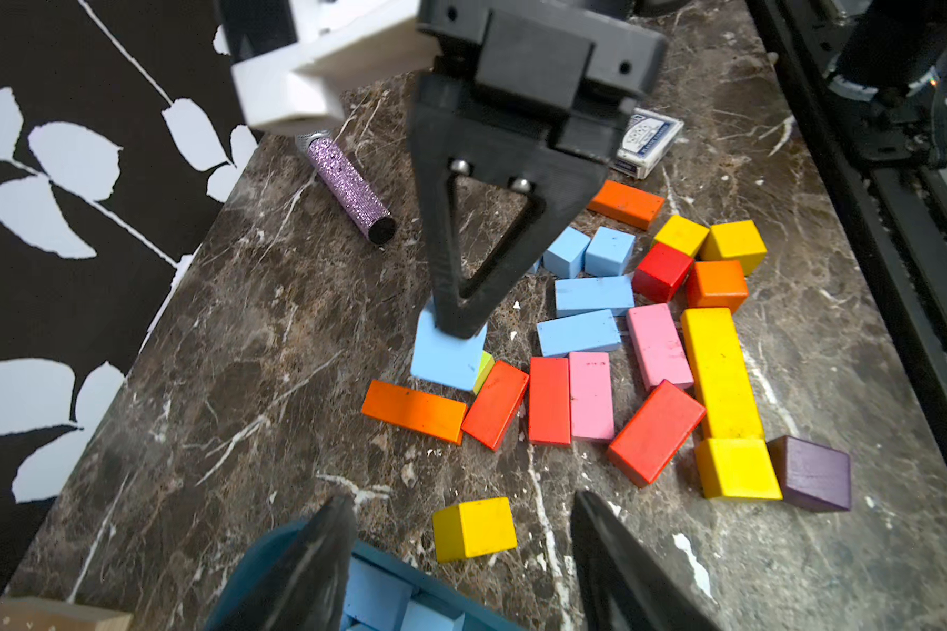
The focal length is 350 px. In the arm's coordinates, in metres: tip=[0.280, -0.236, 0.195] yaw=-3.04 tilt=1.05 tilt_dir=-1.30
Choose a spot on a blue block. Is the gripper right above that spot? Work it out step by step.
Blue block: pixel (586, 332)
Going straight down, the gripper lands at: (531, 527)
Gap right in the image ≈ 0.059 m
Gap up in the image ≈ 0.126 m
Image right, in the arm's axes = (cos(yaw), sin(yaw)) = (cos(-3.04), sin(-3.04)) = (-0.995, -0.101)
Image up, in the arm's axes = (-sin(yaw), cos(yaw)) = (0.101, -0.995)
Move = gap right × image right + gap up × image up = 0.059 × (-0.995, -0.101) + 0.126 × (0.101, -0.995) = (-0.046, -0.131) m
New position = tip + move = (0.280, -0.236) + (-0.046, -0.131) = (0.234, -0.367) m
Distance to move = √((-0.046)² + (-0.131)²) = 0.139 m
Lined up (within 0.02 m)? 0.139 ≥ 0.02, so no
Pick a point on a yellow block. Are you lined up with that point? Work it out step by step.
Yellow block: pixel (473, 527)
Going straight down, the gripper lands at: (531, 527)
Gap right in the image ≈ -0.034 m
Gap up in the image ≈ 0.000 m
Image right, in the arm's axes = (cos(yaw), sin(yaw)) = (cos(-3.04), sin(-3.04)) = (-0.995, -0.101)
Image up, in the arm's axes = (-sin(yaw), cos(yaw)) = (0.101, -0.995)
Move = gap right × image right + gap up × image up = -0.034 × (-0.995, -0.101) + 0.000 × (0.101, -0.995) = (0.034, 0.003) m
New position = tip + move = (0.280, -0.236) + (0.034, 0.003) = (0.314, -0.233) m
Distance to move = √(0.034² + 0.003²) = 0.034 m
Lined up (within 0.02 m)? 0.034 ≥ 0.02, so no
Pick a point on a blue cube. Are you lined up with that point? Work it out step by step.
Blue cube: pixel (610, 251)
Going straight down, the gripper lands at: (531, 527)
Gap right in the image ≈ 0.089 m
Gap up in the image ≈ 0.183 m
Image right, in the arm's axes = (cos(yaw), sin(yaw)) = (cos(-3.04), sin(-3.04)) = (-0.995, -0.101)
Image up, in the arm's axes = (-sin(yaw), cos(yaw)) = (0.101, -0.995)
Move = gap right × image right + gap up × image up = 0.089 × (-0.995, -0.101) + 0.183 × (0.101, -0.995) = (-0.070, -0.191) m
New position = tip + move = (0.280, -0.236) + (-0.070, -0.191) = (0.210, -0.427) m
Distance to move = √((-0.070)² + (-0.191)²) = 0.203 m
Lined up (within 0.02 m)? 0.203 ≥ 0.02, so no
